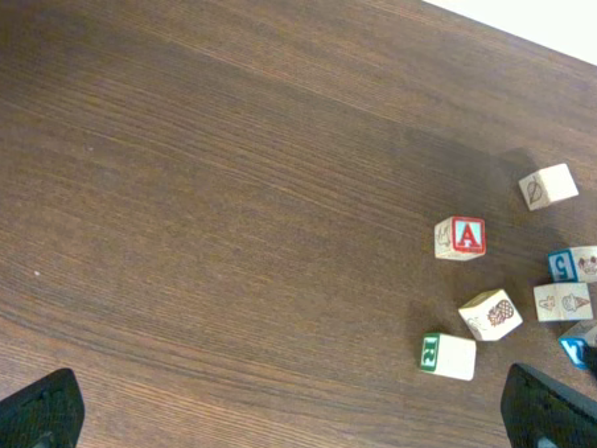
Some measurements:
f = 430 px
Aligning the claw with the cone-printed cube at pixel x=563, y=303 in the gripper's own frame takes 22.3cm to the right and 13.2cm down.
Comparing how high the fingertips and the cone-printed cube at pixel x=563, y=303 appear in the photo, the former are lower.
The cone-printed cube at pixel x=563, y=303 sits 34.3cm from the gripper's fingertips.
